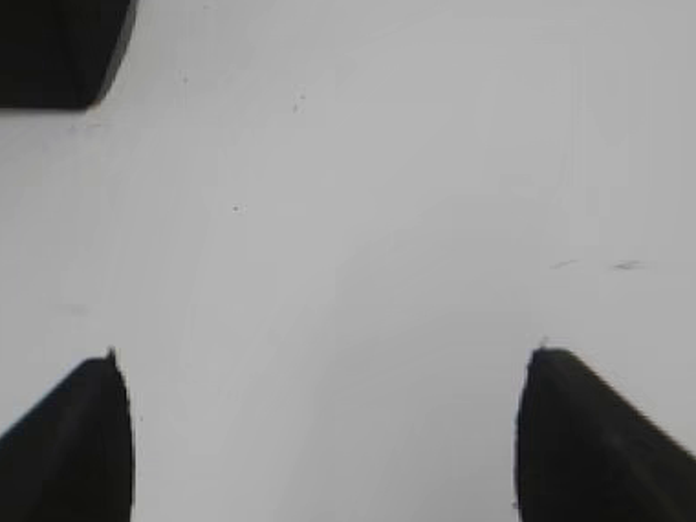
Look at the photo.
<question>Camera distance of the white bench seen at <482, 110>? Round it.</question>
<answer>Approximately 17 in.</answer>
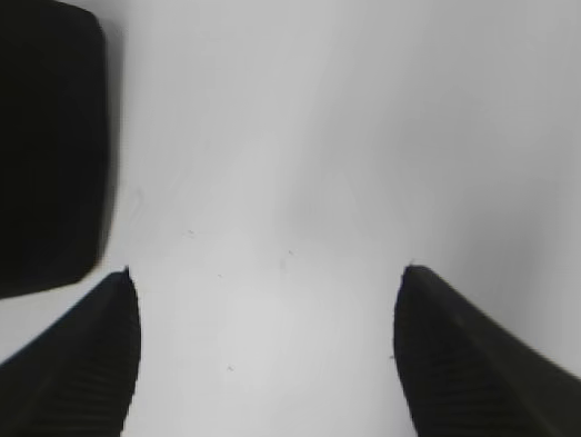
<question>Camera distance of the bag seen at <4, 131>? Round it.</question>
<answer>Approximately 9 in.</answer>
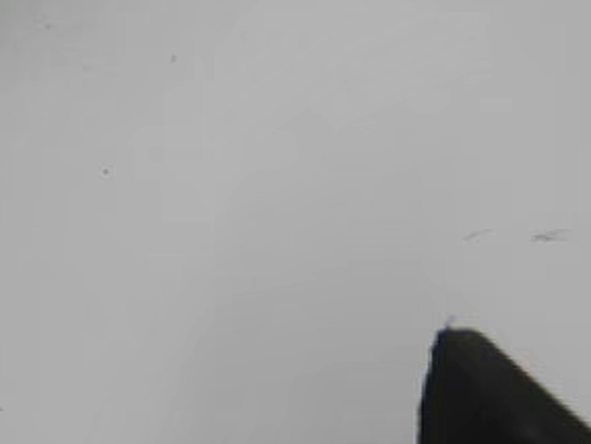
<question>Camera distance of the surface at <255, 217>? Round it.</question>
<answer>Approximately 16 in.</answer>
